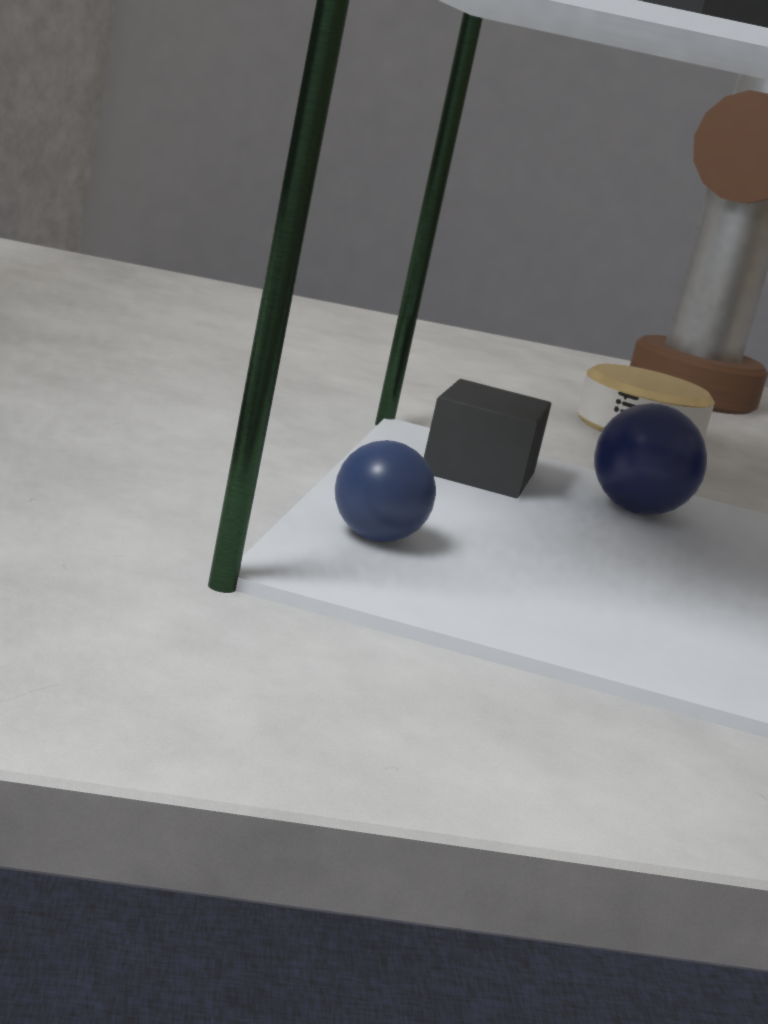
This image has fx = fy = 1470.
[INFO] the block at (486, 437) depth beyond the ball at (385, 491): 0.128 m
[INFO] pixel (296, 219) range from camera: 0.506 m
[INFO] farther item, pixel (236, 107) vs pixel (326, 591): pixel (236, 107)
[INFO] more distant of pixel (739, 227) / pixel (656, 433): pixel (739, 227)
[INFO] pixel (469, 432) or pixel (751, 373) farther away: pixel (751, 373)
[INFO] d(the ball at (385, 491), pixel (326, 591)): 0.063 m
